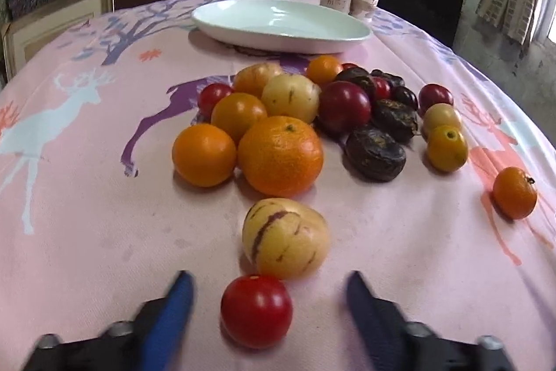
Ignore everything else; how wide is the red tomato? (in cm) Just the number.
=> 2.8
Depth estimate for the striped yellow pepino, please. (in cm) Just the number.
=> 10.3
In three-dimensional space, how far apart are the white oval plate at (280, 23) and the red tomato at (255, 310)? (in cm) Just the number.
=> 42.5
